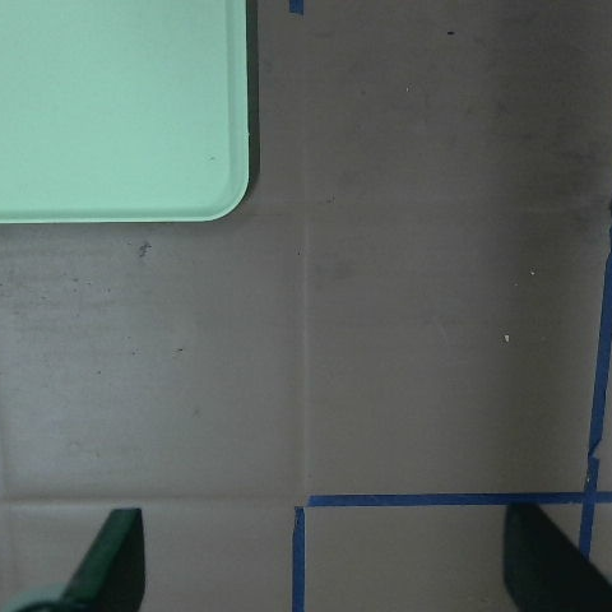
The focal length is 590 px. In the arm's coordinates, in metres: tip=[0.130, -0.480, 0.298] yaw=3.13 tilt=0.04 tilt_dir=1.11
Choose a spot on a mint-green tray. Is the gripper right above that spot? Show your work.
Mint-green tray: at (17, 111)
Where the gripper would land: (300, 332)
Offset right in the picture ≈ -0.202 m
Offset up in the picture ≈ 0.167 m
Picture right, in the arm's axes = (cos(yaw), sin(yaw)) = (cos(3.13), sin(3.13)) = (-1.000, 0.012)
Picture up, in the arm's axes = (-sin(yaw), cos(yaw)) = (-0.012, -1.000)
Move = offset right × picture right + offset up × picture up = -0.202 × (-1.000, 0.012) + 0.167 × (-0.012, -1.000) = (0.200, -0.169) m
Goal = tip + move = (0.130, -0.480) + (0.200, -0.169) = (0.330, -0.649) m
Length of the move = √(0.200² + (-0.169)²) = 0.262 m
Lined up (within 0.02 m)? 0.262 ≥ 0.02, so no
